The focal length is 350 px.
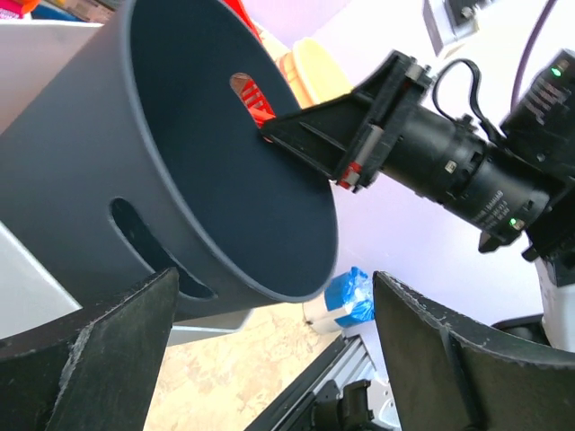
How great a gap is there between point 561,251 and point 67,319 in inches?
11.31

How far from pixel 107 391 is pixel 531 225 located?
0.28 metres

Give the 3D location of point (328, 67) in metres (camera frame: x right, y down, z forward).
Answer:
(0.071, -0.304, 0.704)

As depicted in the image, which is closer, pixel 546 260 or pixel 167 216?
pixel 167 216

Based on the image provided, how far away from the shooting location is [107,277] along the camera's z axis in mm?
159

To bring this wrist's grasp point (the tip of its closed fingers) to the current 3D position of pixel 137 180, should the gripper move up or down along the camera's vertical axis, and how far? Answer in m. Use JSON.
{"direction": "up", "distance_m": 0.039}

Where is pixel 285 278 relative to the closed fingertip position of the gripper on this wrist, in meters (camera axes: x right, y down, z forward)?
(0.003, 0.018, 0.097)

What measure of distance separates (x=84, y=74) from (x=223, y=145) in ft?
0.55

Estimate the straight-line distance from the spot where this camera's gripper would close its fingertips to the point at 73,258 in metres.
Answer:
0.09

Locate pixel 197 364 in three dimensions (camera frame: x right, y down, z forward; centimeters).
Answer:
(-14.1, 21.3, 51.0)

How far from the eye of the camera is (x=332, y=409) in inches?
23.91

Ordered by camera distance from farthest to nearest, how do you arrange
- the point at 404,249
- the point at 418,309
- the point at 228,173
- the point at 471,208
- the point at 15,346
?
the point at 404,249 > the point at 228,173 > the point at 471,208 > the point at 418,309 > the point at 15,346

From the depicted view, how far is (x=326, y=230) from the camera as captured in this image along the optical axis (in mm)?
278

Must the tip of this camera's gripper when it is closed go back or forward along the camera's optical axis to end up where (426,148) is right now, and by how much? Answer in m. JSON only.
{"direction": "forward", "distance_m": 0.093}

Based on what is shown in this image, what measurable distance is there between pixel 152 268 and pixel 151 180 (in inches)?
1.70

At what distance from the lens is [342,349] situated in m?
0.83

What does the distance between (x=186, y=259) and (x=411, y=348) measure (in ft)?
0.30

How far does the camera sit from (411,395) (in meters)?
0.10

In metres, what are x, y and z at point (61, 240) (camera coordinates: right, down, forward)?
(-0.105, 0.010, 0.157)

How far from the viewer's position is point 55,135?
0.471 feet

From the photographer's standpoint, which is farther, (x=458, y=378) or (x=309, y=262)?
(x=309, y=262)

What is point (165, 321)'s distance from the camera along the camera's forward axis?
0.13m

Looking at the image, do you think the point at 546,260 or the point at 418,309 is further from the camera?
the point at 546,260

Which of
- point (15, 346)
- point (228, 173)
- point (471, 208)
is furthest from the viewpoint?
point (228, 173)

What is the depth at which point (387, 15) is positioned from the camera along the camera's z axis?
79.2 cm

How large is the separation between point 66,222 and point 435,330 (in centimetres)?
15.2

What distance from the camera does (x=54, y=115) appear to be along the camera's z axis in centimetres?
14.4
